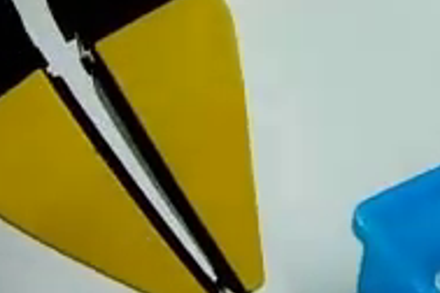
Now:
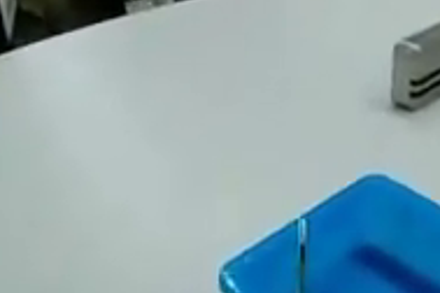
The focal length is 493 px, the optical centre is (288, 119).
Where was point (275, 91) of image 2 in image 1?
[417, 21]
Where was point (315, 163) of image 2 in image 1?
out of view
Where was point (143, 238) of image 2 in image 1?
[258, 155]
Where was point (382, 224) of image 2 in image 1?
out of view
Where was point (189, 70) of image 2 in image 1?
out of view
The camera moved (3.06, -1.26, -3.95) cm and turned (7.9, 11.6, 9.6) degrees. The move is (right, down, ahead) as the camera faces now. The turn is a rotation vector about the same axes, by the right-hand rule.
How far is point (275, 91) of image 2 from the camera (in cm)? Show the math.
Same point in image 1: (417, 21)
Lens distortion: too large to triangulate
Estimated depth ≈ 51.9 cm
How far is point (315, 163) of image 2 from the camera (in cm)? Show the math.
Same point in image 1: out of view, so can't triangulate
Estimated depth ≈ 40.1 cm
